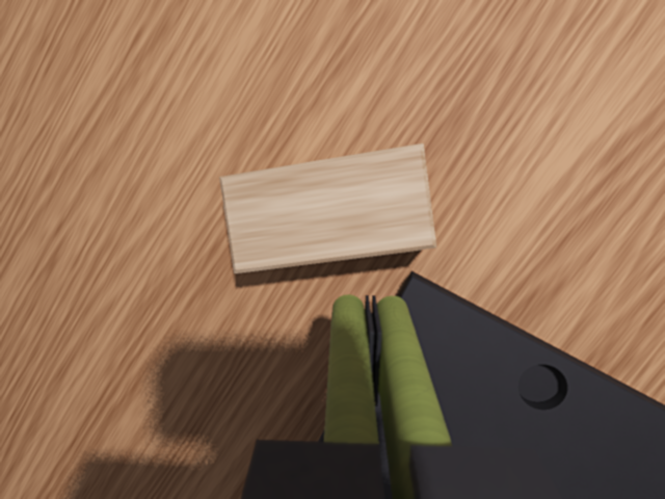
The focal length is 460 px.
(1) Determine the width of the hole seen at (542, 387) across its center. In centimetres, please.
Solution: 2
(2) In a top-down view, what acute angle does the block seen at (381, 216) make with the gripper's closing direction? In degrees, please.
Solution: 10
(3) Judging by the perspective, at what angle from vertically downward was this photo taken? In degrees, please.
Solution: 10
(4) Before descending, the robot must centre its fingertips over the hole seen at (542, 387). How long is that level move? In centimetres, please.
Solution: 7
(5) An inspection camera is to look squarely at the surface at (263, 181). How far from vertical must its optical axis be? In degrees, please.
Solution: 0
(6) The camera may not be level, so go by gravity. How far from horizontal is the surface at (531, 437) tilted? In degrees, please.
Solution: 0
